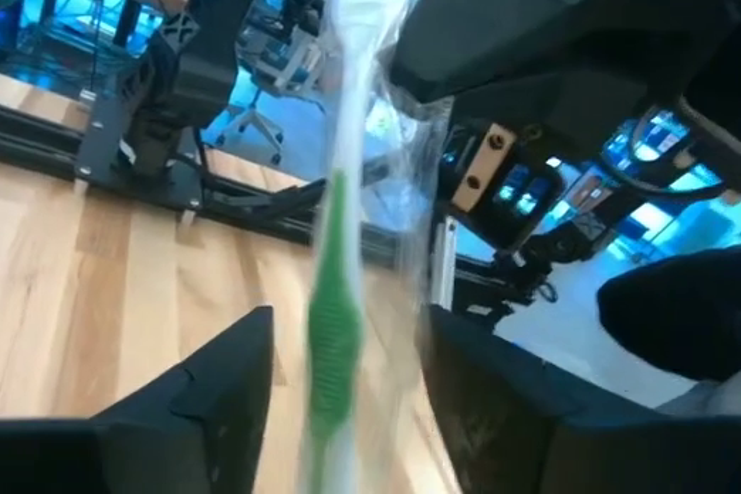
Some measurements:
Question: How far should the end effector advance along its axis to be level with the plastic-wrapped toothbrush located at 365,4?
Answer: Roughly 0.7 cm.

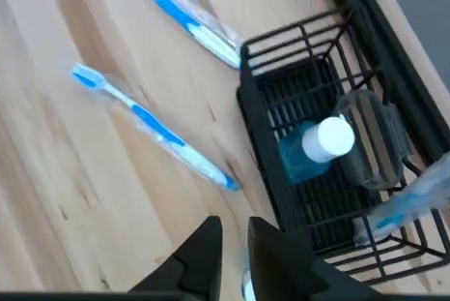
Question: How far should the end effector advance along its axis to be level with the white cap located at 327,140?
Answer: Roughly 7.4 cm.

